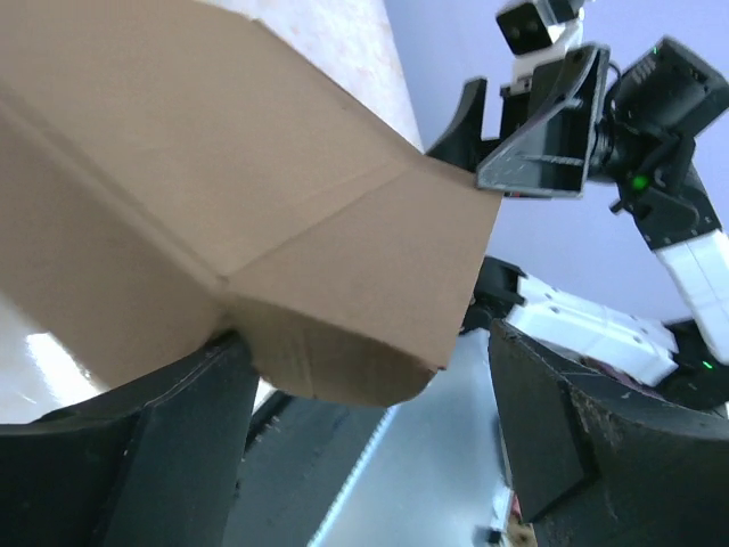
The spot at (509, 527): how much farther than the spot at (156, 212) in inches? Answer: 28.8
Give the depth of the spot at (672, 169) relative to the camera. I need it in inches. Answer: 14.4
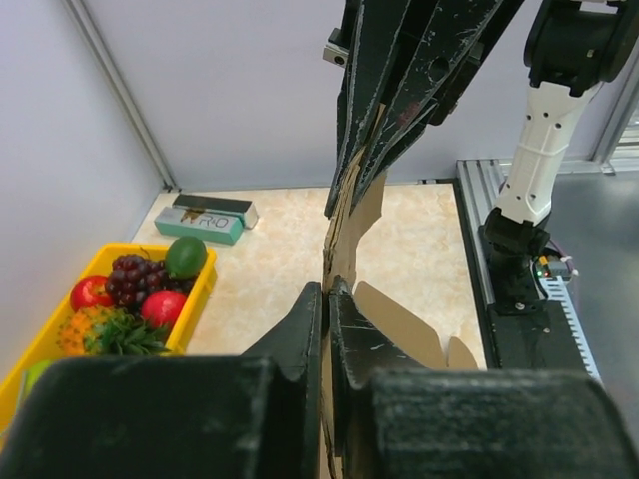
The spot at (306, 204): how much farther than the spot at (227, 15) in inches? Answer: 6.0
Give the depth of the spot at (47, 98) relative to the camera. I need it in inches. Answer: 26.4
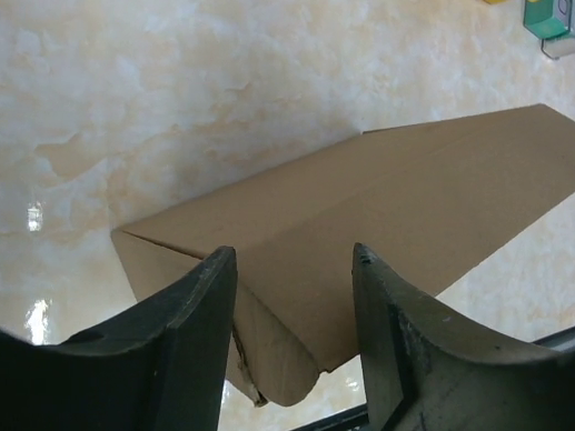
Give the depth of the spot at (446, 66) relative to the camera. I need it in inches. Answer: 20.6
